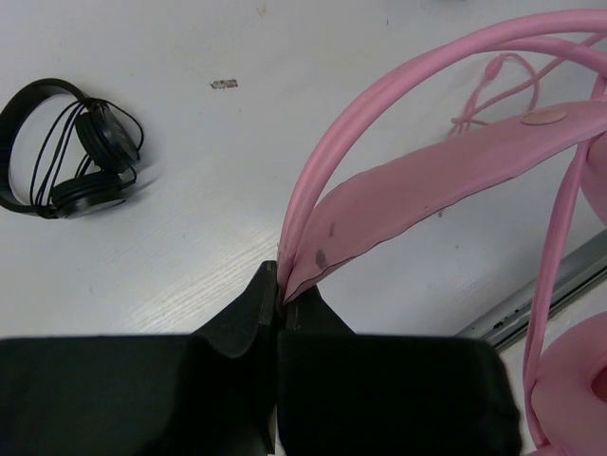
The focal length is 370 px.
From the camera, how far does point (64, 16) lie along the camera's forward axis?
0.433m

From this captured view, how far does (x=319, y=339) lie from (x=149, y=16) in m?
0.512

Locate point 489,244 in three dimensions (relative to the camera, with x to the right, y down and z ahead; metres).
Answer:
(0.212, 0.015, 0.423)

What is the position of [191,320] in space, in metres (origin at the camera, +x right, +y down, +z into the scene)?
(-0.126, 0.100, 0.416)

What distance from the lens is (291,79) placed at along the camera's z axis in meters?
0.432

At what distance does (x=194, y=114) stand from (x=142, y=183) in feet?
0.326

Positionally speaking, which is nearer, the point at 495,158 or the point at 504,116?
the point at 495,158

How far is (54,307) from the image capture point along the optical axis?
16.32 inches

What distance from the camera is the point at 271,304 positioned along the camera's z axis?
10.1cm

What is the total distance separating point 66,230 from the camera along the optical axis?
1.376ft

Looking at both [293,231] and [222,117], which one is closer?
[293,231]

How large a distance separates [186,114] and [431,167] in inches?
14.55

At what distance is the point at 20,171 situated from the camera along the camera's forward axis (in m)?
0.421

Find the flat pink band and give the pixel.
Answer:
(446,166)

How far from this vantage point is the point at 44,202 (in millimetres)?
411

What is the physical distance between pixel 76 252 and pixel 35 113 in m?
0.168

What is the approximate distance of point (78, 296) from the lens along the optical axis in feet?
1.363
